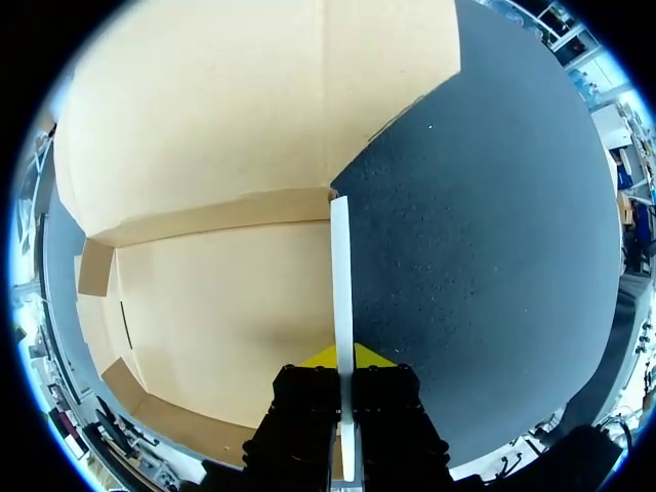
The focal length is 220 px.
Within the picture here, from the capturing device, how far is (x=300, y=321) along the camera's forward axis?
108 millimetres

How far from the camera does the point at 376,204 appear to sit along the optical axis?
10.6cm

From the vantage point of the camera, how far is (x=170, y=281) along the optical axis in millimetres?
102

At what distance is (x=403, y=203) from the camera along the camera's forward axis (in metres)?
0.11

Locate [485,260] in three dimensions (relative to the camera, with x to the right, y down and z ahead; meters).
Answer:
(0.084, -0.001, 0.108)

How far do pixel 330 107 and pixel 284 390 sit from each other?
14.0cm

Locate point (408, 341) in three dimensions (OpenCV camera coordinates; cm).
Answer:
(3.6, 4.4, 11.0)

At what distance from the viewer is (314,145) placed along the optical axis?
4.05 inches

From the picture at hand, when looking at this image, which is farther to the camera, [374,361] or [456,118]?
[456,118]

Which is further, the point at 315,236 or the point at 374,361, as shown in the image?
the point at 315,236

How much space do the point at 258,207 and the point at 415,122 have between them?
102 mm

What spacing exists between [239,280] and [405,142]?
4.56 inches

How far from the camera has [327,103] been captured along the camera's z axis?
10.1 centimetres

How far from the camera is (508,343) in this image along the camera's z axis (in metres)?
0.11

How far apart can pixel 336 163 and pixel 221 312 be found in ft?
0.33

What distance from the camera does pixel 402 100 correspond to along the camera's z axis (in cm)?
10.2

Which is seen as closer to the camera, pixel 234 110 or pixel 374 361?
pixel 374 361
